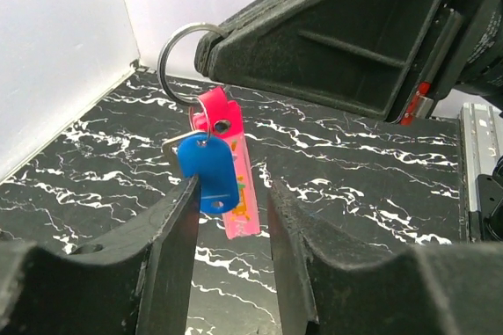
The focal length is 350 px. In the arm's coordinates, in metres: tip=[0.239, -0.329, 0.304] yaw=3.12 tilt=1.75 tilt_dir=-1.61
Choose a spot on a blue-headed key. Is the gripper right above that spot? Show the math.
Blue-headed key: at (204, 155)
Spot straight below the gripper: (232, 188)
Error right in the image: about -0.009 m
Error up in the image: about -0.003 m
Image right, in the arm's axes = (cos(yaw), sin(yaw)) = (cos(3.12), sin(3.12)) = (-1.000, 0.022)
Image up, in the arm's axes = (-sin(yaw), cos(yaw)) = (-0.022, -1.000)
Move = error right * image right + error up * image up = -0.009 * (-1.000, 0.022) + (-0.003) * (-0.022, -1.000) = (0.009, 0.003) m
Goal = tip + move = (0.239, -0.329) + (0.009, 0.003) = (0.248, -0.326) m
Length of the move = sqrt(0.009^2 + 0.003^2) = 0.009 m
Lined up (within 0.02 m)? 0.009 < 0.02, so yes
